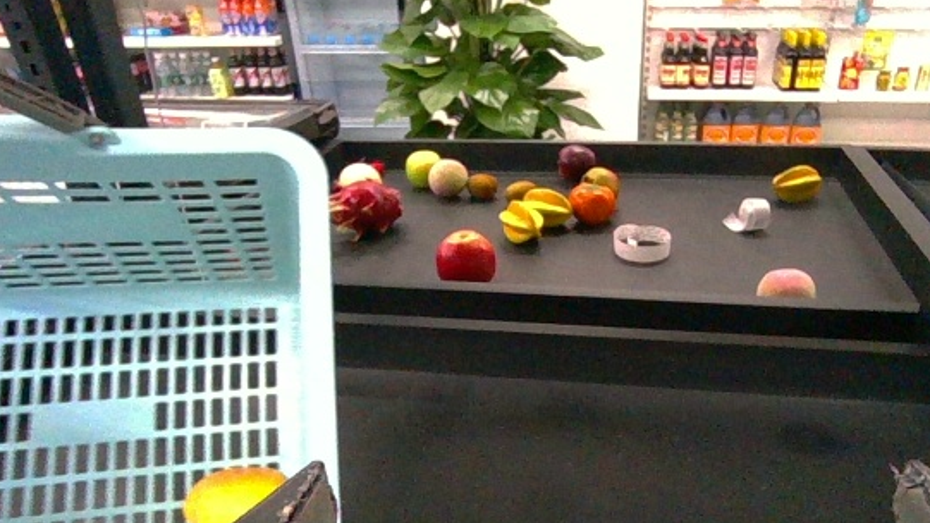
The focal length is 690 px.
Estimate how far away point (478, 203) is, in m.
1.388
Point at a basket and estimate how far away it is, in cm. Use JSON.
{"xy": [148, 403], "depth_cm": 52.4}
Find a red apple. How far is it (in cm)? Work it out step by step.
Position in the image: (468, 257)
Edge pixels: (435, 255), (495, 255)
Size in the image = 495 - 435 = 60 px
True size ≈ 9.3 cm
Distance = focal length × true size / size in the image = 690 × 9.3 / 60 = 107.0 cm
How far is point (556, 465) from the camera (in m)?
0.718
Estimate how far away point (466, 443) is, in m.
0.750
